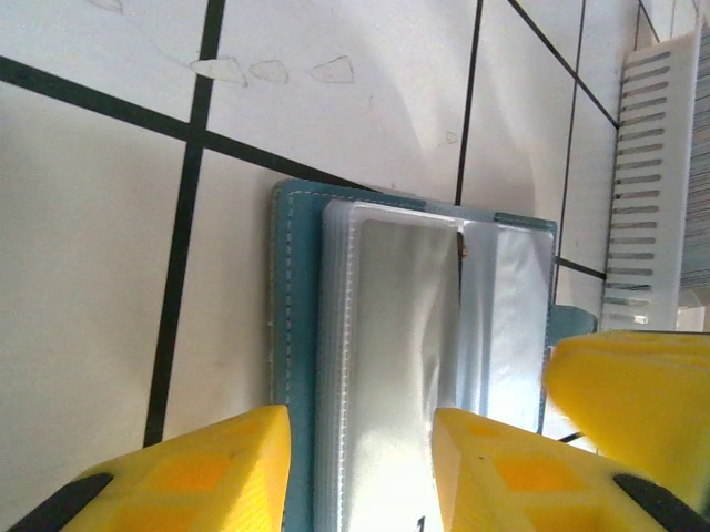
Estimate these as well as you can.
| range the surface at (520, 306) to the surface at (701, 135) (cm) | 17.8 |
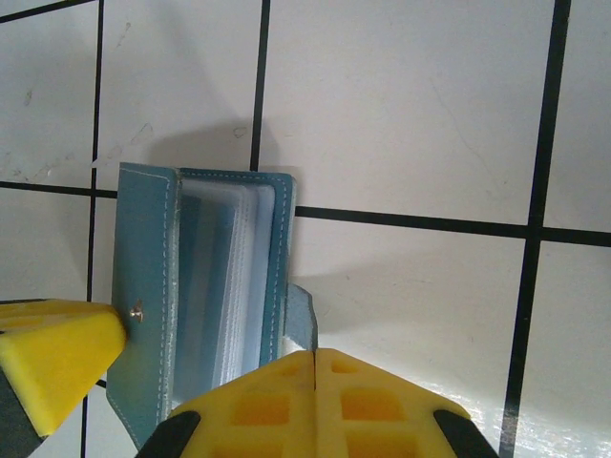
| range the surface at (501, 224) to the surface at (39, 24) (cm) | 26.0 |
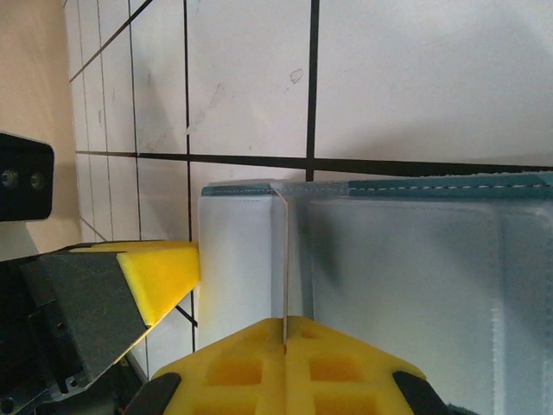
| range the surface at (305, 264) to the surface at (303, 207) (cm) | 1.9 |
